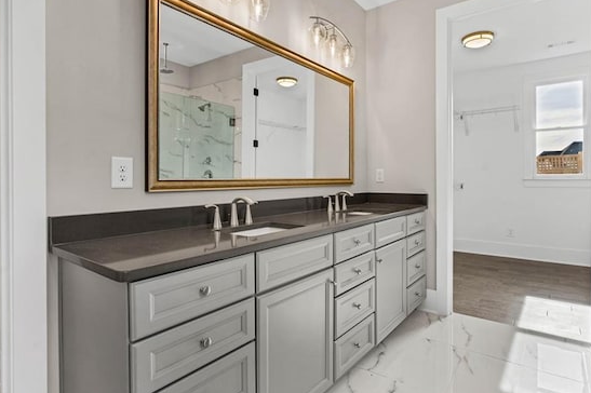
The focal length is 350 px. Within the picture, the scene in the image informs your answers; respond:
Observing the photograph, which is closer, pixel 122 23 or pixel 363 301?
pixel 122 23

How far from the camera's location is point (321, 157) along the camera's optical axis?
2.59 m

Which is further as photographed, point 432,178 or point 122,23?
point 432,178

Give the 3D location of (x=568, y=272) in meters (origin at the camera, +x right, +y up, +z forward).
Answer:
(3.03, -0.84, 3.88)

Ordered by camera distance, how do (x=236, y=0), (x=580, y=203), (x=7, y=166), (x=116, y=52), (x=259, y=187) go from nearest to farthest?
(x=7, y=166) → (x=116, y=52) → (x=236, y=0) → (x=259, y=187) → (x=580, y=203)

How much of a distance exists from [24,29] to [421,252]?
8.71ft

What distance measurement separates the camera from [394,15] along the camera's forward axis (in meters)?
2.95

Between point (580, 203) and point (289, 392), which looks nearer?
point (289, 392)

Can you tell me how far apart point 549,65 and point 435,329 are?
3.77m

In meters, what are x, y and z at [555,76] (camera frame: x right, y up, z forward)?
(3.19, 1.47, 4.21)

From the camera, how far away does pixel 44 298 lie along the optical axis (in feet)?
4.13

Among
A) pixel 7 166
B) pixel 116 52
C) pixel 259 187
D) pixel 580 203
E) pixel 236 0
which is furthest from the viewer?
pixel 580 203

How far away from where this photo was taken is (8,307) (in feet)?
3.92

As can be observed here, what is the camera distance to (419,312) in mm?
2825

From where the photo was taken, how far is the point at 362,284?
6.37 ft

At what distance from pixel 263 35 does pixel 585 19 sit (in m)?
3.16

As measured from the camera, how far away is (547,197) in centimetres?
437

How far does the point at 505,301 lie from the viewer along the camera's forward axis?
118 inches

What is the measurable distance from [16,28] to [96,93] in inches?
11.6

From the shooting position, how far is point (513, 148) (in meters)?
4.57

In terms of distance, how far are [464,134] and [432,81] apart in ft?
8.39

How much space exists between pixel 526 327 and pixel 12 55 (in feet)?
10.6

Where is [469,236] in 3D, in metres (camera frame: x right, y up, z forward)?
(2.48, -0.57, 5.00)
